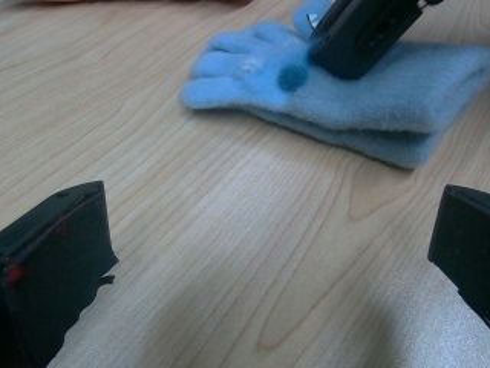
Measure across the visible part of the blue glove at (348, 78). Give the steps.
Real span ≈ 12.7 cm
Endpoints: (212, 41), (462, 110)
Span in pixels = sqrt((462 - 212)^2 + (110 - 41)^2) = 259 px
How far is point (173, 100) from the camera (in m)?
0.180
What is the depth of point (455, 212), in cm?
7.4
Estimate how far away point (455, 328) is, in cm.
10.4
